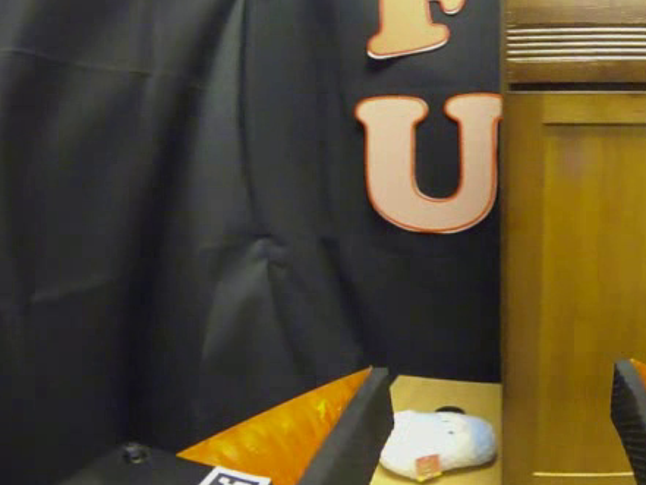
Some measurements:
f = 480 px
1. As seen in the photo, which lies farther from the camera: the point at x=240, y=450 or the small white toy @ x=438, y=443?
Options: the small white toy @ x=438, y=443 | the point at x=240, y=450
the small white toy @ x=438, y=443
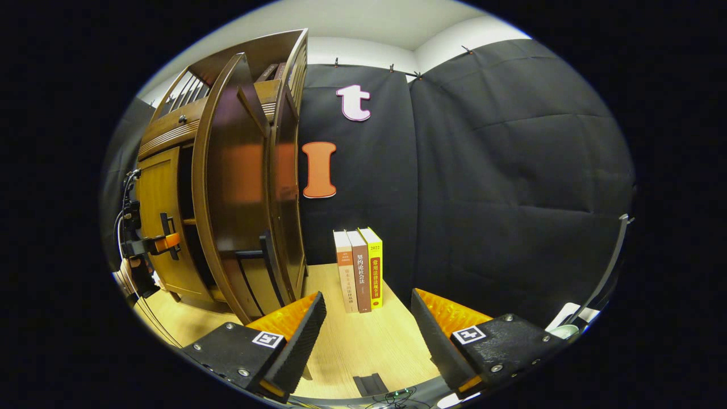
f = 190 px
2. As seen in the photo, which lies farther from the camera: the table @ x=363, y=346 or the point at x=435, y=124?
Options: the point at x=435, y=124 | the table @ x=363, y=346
the point at x=435, y=124
